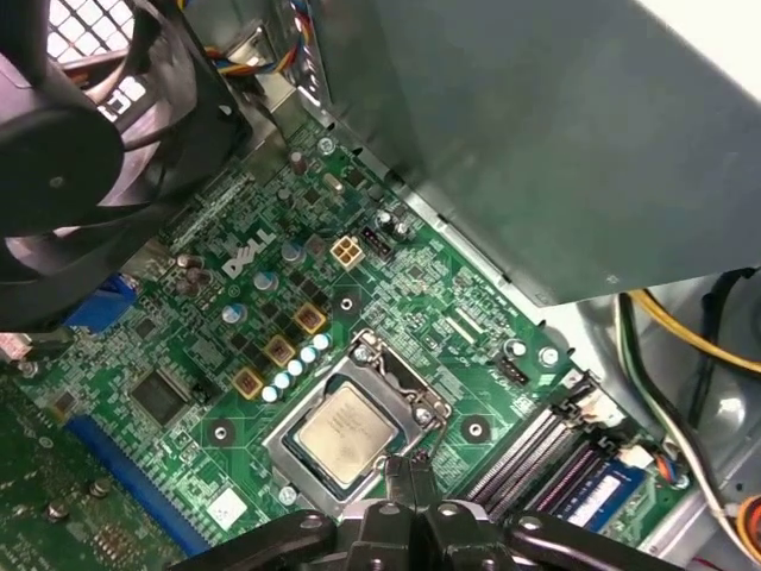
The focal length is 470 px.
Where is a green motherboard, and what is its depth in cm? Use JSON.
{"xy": [302, 255], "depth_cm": 20.3}
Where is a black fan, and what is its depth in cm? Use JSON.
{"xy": [90, 184], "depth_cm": 11.6}
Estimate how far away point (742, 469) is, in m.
0.200
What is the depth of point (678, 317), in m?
0.211
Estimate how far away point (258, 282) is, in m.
0.196
